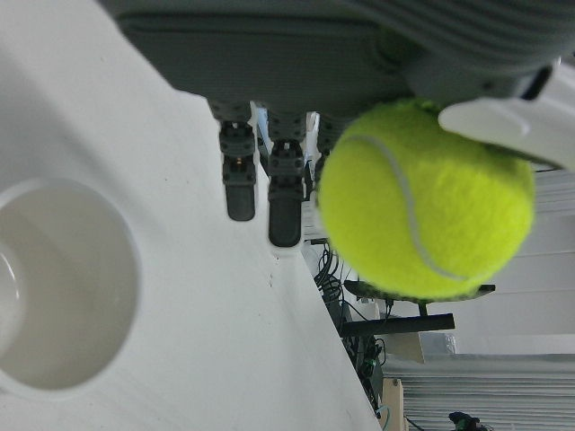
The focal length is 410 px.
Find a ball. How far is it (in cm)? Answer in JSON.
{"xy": [426, 206], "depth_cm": 9.2}
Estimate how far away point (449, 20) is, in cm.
6.1
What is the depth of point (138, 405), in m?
0.322
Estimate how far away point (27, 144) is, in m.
0.256
